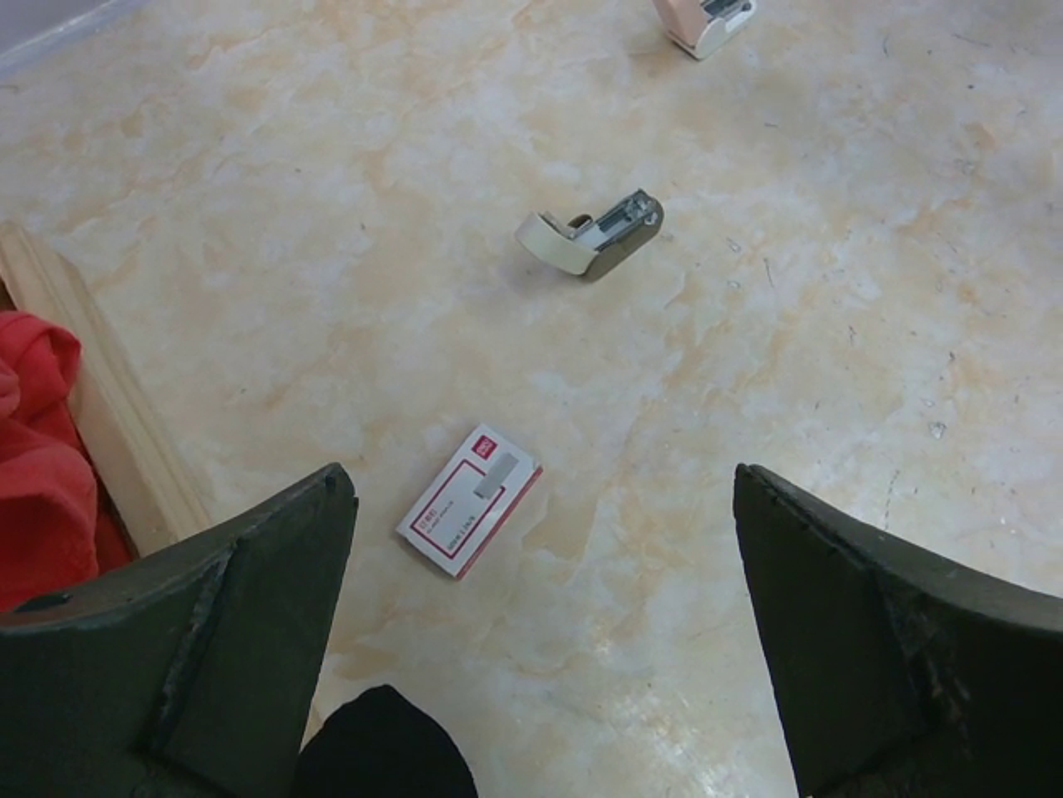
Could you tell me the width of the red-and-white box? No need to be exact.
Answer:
4 cm
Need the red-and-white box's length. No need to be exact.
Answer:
7 cm
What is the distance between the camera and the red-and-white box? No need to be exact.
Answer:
32 cm
